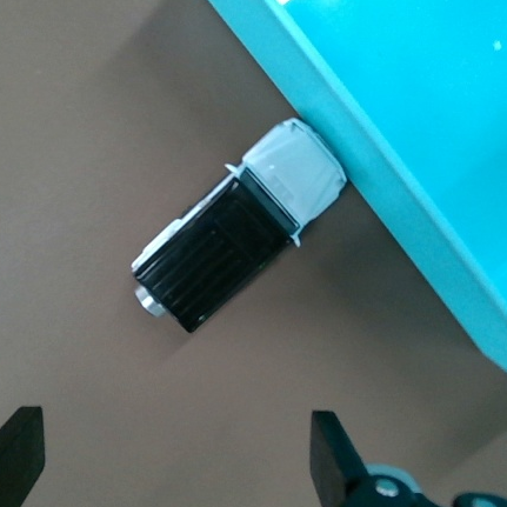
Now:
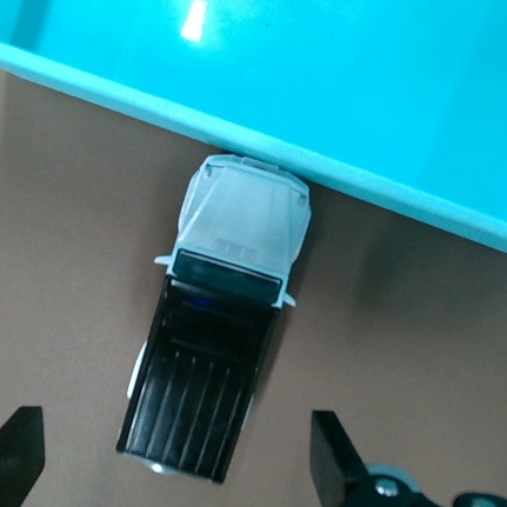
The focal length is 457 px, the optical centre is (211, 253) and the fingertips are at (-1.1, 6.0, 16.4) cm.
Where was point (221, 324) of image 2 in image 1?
[250, 229]
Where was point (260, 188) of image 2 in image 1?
[319, 159]
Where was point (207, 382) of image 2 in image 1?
[221, 260]
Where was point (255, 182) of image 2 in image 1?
[318, 153]
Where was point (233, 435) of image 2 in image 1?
[216, 304]
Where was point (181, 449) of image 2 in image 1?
[178, 296]
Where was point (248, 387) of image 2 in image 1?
[244, 278]
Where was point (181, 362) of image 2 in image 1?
[212, 239]
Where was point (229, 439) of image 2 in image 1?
[213, 305]
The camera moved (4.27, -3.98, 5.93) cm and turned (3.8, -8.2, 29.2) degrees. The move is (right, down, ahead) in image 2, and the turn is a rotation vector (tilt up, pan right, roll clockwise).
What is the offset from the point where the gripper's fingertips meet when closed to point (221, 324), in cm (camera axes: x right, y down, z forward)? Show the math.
Match in image 1: (250, 229)
Lens distortion: small
Without the rotation = (250, 229) rotated by (-3.8, 8.2, -29.2) degrees = (305, 225)
Parallax in y = 225 − 324 = -99 px
Pixels from centre = 225 − 253 = -28 px
Depth = (focal length × move down − pixels from centre × move ahead) ÷ parallax = (457 × (-3.98) − (-28) × 5.93) ÷ (-99) = (-1818.86 − (-166.04)) ÷ (-99) = -1652.82 ÷ (-99) = 16.7 cm
Right of the camera = (x − centre x) × depth ÷ focal length = (221 − 211) × 16.7 ÷ 457 = 0.4 cm
Down from the camera = (y − centre y) × depth ÷ focal length = (324 − 253) × 16.7 ÷ 457 = 2.6 cm
Offset = (right, down, depth) − fingertips = (0.4, 2.6, 16.7) − (-1.1, 6.0, 16.4) = (1.5, -3.4, 0.3) cm
Is that point where the fingertips would close? no
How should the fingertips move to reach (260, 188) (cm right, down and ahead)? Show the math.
Match in image 1: (319, 159)
Lens distortion: small
Without the rotation = (319, 159) rotated by (-3.8, 8.2, -29.2) degrees = (331, 128)
Parallax in x = 331 − 260 = 71 px
Pixels from centre = 331 − 211 = 120 px
Depth = (focal length × move right − pixels from centre × move ahead) ÷ parallax = (457 × 4.27 − 120 × 5.93) ÷ 71 = (1951.39 − 711.6) ÷ 71 = 1239.79 ÷ 71 = 17.5 cm
Right of the camera = (x − centre x) × depth ÷ focal length = (260 − 211) × 17.5 ÷ 457 = 1.9 cm
Down from the camera = (y − centre y) × depth ÷ focal length = (188 − 253) × 17.5 ÷ 457 = -2.5 cm
Offset = (right, down, depth) − fingertips = (1.9, -2.5, 17.5) − (-1.1, 6.0, 16.4) = (3.0, -8.5, 1.1) cm
Is that point where the fingertips would close? no
